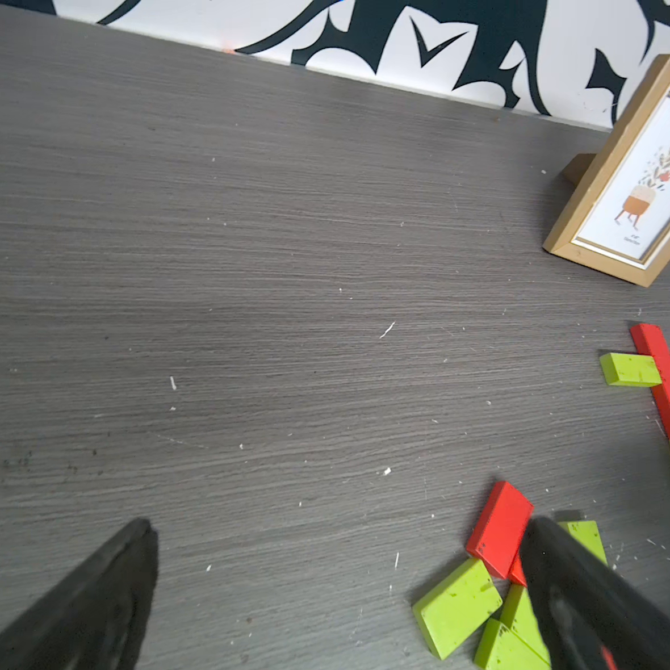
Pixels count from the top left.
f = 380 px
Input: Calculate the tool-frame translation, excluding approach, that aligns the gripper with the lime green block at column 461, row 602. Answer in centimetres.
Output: 8.9 centimetres right / 19.0 centimetres down
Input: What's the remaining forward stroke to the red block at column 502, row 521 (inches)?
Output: 5.4 inches
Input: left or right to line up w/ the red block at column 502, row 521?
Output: right
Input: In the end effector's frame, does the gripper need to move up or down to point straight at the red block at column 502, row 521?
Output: down
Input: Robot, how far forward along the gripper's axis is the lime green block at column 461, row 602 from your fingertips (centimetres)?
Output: 9.2 centimetres
